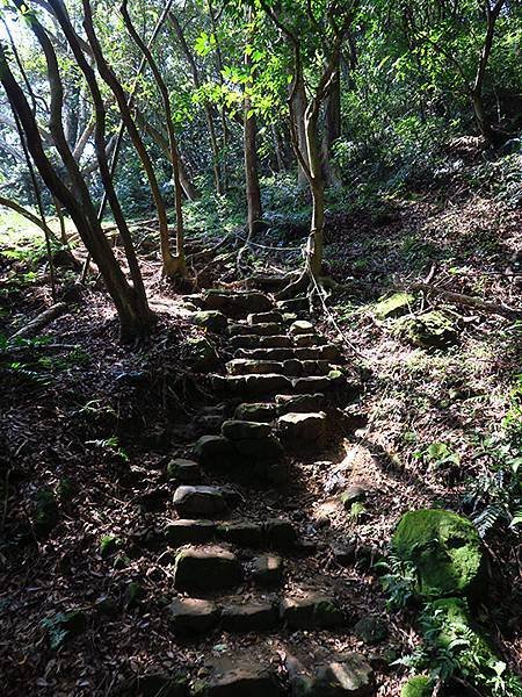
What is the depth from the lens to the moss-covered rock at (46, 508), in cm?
325.6
